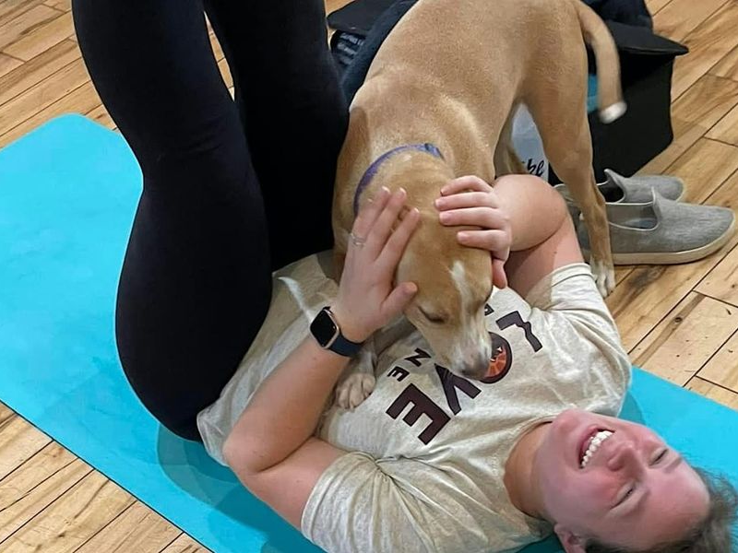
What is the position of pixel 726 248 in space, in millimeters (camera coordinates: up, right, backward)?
(58, 741, -2241)

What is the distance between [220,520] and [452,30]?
91 centimetres

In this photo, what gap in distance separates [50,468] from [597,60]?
127cm

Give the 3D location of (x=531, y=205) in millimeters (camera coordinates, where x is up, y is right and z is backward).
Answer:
(110, 254, -1688)

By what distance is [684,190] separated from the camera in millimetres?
2390

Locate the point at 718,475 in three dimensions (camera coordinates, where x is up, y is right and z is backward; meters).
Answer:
(-0.29, 0.51, -1.59)

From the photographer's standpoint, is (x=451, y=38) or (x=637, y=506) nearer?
(x=637, y=506)

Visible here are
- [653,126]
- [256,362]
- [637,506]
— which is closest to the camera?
[637,506]

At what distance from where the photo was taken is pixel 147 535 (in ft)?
5.81

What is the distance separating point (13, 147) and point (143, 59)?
4.69ft

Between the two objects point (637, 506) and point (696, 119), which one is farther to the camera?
point (696, 119)

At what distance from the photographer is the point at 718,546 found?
1351 mm

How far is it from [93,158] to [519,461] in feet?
5.05

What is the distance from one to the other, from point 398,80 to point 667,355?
2.38ft

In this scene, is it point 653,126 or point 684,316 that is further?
point 653,126

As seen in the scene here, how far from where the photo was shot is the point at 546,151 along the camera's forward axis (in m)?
2.05

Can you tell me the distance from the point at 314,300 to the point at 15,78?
182 cm

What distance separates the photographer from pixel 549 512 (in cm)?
143

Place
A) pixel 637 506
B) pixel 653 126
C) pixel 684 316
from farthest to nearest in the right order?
pixel 653 126 → pixel 684 316 → pixel 637 506

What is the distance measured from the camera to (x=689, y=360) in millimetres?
1996

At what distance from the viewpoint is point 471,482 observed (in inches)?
57.9

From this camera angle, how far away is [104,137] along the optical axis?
8.83ft

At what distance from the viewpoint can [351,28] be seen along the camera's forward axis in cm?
246
